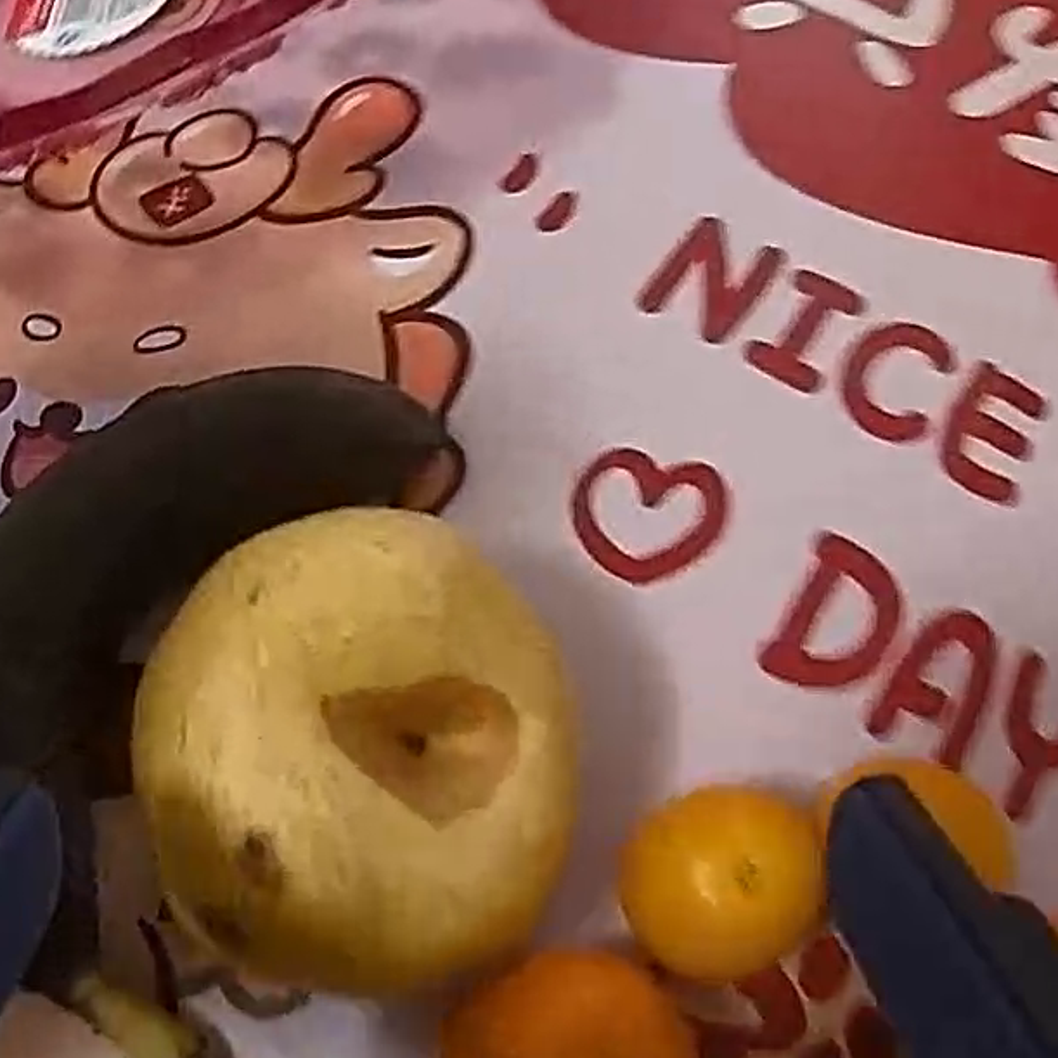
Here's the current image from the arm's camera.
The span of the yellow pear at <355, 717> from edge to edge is 0.061 metres.
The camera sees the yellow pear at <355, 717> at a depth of 0.136 metres.
